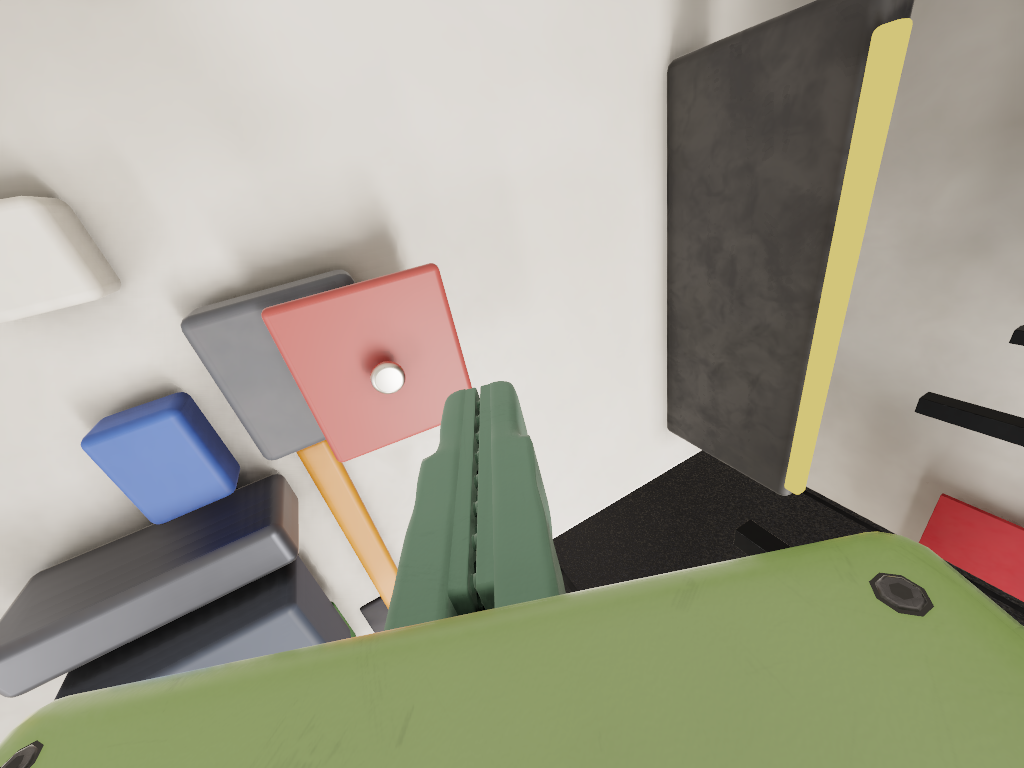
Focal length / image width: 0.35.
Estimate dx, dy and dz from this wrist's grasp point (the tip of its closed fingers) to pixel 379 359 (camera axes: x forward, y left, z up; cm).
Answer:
(18.7, 10.4, 2.2)

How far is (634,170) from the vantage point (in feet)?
1.620

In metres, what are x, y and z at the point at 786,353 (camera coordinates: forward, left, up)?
(0.463, -0.327, 0.036)

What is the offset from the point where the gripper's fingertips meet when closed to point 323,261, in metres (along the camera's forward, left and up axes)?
(0.228, 0.172, 0.119)

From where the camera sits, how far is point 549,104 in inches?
16.44

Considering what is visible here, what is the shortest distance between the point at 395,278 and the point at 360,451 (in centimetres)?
16.1

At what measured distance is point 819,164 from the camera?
367 mm

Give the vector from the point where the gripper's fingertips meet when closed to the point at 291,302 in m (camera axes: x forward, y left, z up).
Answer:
(0.149, 0.158, 0.063)

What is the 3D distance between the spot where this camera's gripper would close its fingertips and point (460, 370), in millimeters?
223

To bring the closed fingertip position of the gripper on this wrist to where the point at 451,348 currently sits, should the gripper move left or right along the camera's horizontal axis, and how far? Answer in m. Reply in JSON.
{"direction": "left", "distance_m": 0.045}

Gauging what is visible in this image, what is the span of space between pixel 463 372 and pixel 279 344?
0.151m

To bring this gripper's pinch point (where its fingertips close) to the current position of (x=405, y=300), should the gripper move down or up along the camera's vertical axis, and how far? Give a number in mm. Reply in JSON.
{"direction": "up", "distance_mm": 70}

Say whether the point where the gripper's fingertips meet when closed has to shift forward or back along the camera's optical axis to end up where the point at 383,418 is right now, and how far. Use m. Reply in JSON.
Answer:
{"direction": "forward", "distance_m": 0.209}

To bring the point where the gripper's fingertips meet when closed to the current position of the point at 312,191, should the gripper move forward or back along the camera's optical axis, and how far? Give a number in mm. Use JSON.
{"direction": "forward", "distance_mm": 205}

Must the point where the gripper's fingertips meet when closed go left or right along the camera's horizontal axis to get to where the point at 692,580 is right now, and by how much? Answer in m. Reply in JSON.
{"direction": "right", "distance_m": 0.030}

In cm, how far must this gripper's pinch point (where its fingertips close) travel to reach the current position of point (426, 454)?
38.2

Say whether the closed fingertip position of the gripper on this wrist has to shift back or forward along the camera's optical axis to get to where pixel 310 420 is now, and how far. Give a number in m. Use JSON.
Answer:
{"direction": "forward", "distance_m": 0.231}

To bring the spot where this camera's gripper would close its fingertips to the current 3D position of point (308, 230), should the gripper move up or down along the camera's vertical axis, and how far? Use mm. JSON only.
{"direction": "up", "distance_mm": 143}

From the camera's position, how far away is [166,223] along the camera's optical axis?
0.315 meters

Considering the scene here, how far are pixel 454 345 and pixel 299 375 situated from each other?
12.9 cm
